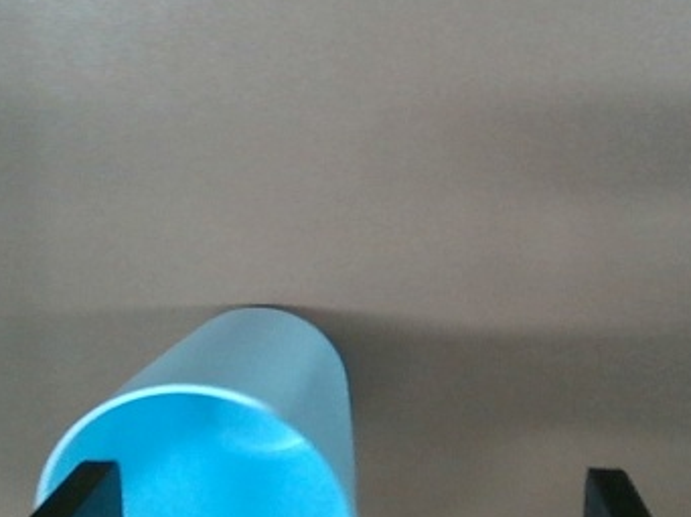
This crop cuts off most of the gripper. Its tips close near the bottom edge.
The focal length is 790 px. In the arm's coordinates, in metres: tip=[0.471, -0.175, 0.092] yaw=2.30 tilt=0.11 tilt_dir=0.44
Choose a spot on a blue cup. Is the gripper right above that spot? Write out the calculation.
Blue cup: at (227, 436)
Spot straight below the gripper: (381, 344)
Gap right in the image ≈ -0.053 m
Gap up in the image ≈ -0.031 m
Image right, in the arm's axes = (cos(yaw), sin(yaw)) = (cos(2.30), sin(2.30)) = (-0.666, 0.746)
Image up, in the arm's axes = (-sin(yaw), cos(yaw)) = (-0.746, -0.666)
Move = gap right × image right + gap up × image up = -0.053 × (-0.666, 0.746) + (-0.031) × (-0.746, -0.666) = (0.058, -0.019) m
Goal = tip + move = (0.471, -0.175) + (0.058, -0.019) = (0.529, -0.194) m
Distance to move = √(0.058² + (-0.019)²) = 0.061 m
Lined up (within 0.02 m)? 0.061 ≥ 0.02, so no
